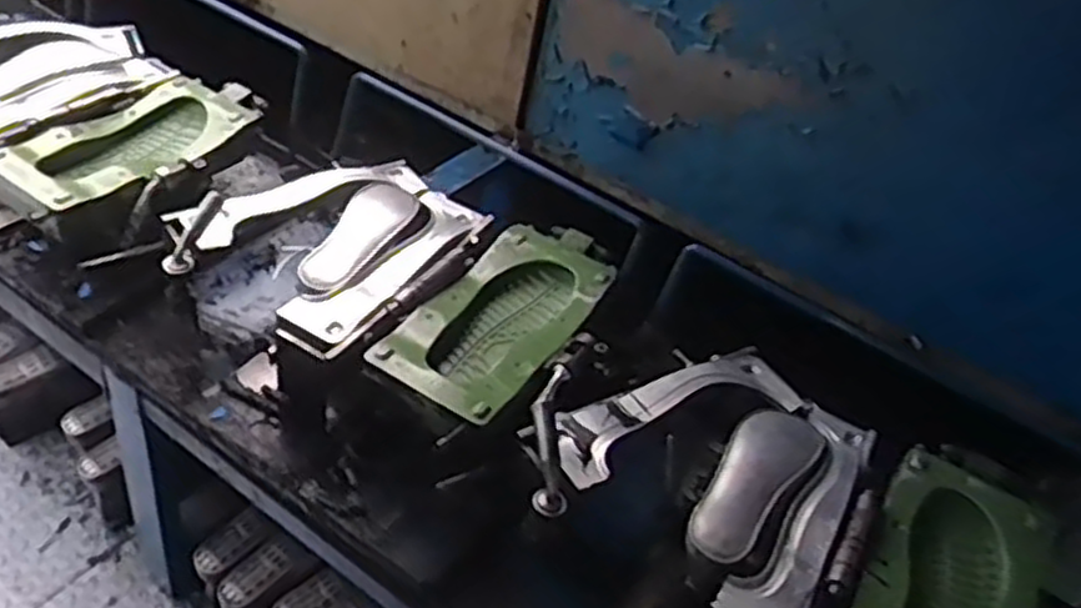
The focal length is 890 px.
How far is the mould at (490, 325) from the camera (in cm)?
116.9
